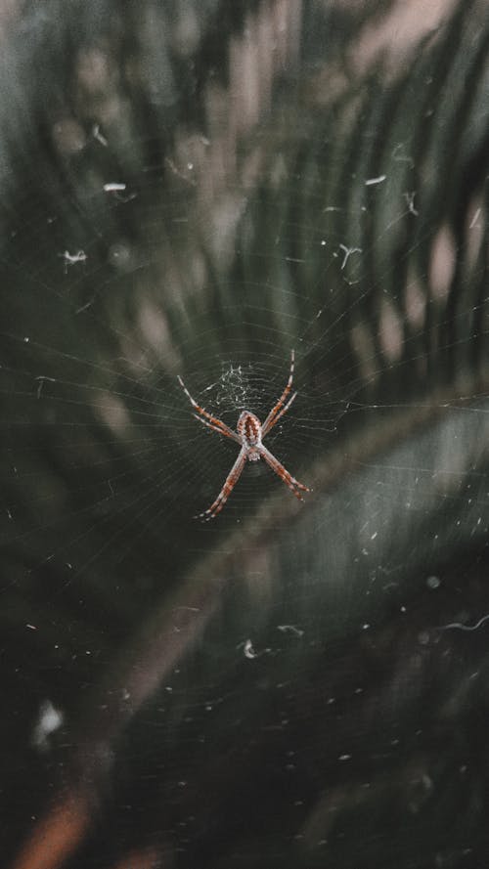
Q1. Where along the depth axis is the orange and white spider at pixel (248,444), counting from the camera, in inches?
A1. 10 in

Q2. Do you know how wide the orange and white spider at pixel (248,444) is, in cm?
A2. 3 cm

